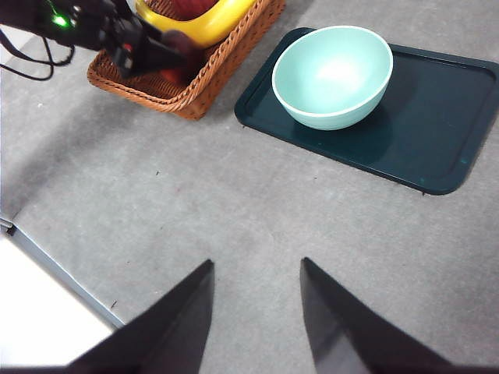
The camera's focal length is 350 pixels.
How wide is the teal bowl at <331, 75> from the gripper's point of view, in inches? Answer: About 4.8 in across.
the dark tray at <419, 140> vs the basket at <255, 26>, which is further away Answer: Probably the basket.
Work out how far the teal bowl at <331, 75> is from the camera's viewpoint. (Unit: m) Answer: 0.407 m or so.
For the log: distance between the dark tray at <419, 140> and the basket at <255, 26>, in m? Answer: Around 0.261 m.
